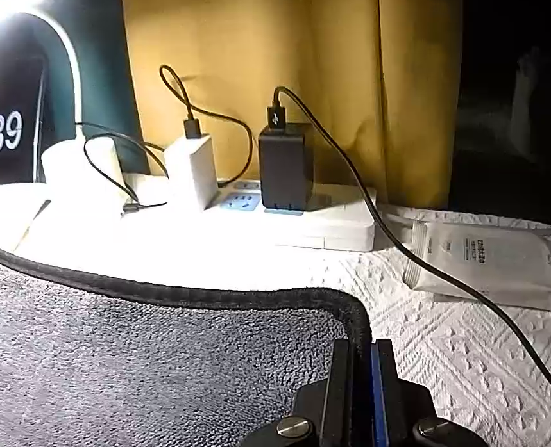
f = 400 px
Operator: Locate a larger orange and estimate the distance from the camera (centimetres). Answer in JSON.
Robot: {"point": null, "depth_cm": null}
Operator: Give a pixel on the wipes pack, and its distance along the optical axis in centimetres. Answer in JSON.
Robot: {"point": [493, 263], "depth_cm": 26.0}
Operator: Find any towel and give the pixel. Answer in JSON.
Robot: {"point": [108, 372]}
